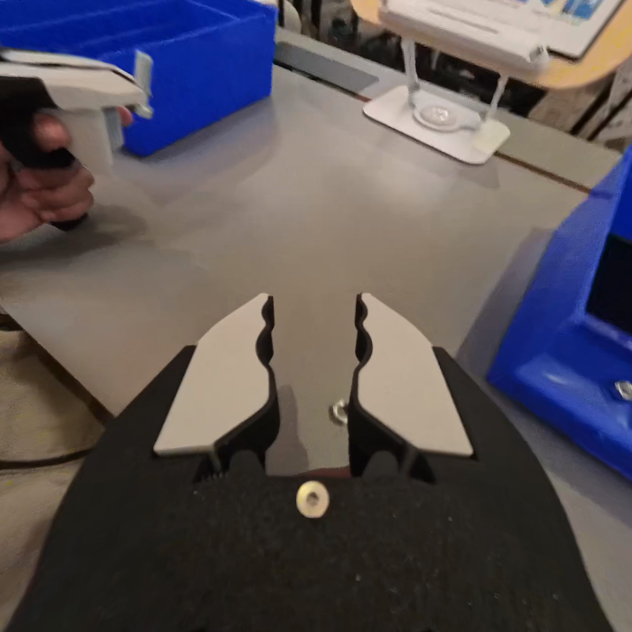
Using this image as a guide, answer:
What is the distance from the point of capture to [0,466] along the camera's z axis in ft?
0.504

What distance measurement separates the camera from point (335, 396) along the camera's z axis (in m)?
0.216

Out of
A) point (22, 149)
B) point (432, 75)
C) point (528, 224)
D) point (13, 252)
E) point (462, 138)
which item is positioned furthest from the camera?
point (432, 75)

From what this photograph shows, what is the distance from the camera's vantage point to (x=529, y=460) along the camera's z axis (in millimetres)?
59

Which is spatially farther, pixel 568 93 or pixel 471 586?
pixel 568 93

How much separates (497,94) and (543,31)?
0.309 feet

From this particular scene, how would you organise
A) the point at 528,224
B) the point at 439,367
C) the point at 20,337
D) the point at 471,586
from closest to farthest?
the point at 471,586, the point at 439,367, the point at 20,337, the point at 528,224

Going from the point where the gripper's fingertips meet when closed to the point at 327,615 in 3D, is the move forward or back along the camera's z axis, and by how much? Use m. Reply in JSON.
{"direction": "back", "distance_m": 0.106}

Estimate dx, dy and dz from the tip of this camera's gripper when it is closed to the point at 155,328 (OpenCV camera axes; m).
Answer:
(-0.140, 0.020, 0.089)

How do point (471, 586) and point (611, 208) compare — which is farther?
point (611, 208)

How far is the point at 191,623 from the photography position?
0.036 metres

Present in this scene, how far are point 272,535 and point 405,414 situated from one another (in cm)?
4.1

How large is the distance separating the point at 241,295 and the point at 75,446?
17.1 centimetres

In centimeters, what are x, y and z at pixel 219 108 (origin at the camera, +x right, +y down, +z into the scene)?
(-14.3, -30.9, 39.4)

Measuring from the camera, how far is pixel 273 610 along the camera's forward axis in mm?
38

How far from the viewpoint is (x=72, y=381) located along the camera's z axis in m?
0.225

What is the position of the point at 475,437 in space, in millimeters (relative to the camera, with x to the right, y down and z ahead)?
(38, 29, 64)

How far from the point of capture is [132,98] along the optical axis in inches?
7.50

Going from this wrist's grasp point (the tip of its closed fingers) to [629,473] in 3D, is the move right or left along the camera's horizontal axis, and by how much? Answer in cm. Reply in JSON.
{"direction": "right", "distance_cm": 21.1}

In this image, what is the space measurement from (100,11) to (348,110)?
0.378 metres

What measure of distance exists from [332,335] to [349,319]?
0.95 inches

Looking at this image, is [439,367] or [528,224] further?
[528,224]

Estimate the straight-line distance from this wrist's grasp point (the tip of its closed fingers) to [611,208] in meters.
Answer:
0.243

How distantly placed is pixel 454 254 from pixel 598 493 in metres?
0.235

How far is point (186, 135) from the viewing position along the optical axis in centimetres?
37.9

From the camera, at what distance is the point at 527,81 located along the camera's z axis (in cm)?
30.8

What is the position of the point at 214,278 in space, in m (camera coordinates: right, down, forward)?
(-0.101, -0.037, 0.264)
